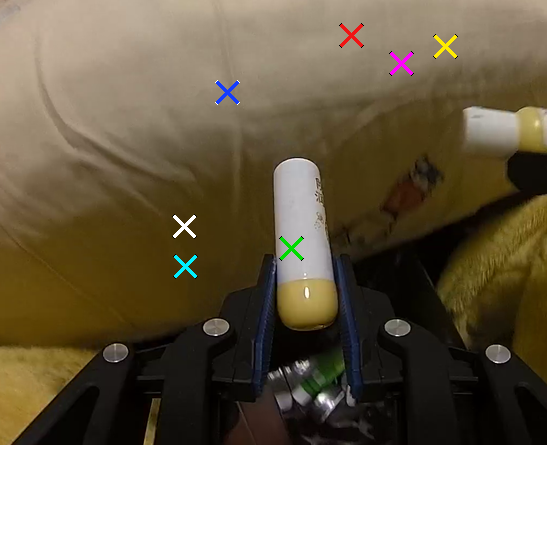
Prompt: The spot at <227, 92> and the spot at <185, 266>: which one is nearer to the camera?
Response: The spot at <227, 92>.

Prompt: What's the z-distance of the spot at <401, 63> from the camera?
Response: 14.6 cm.

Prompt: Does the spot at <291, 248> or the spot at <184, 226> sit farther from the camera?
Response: The spot at <184, 226>.

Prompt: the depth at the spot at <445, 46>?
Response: 14.8 cm.

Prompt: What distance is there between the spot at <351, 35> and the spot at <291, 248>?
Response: 10.6 cm.

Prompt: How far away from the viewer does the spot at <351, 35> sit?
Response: 13.9 cm.

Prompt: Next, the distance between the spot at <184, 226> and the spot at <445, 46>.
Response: 17.5 cm.

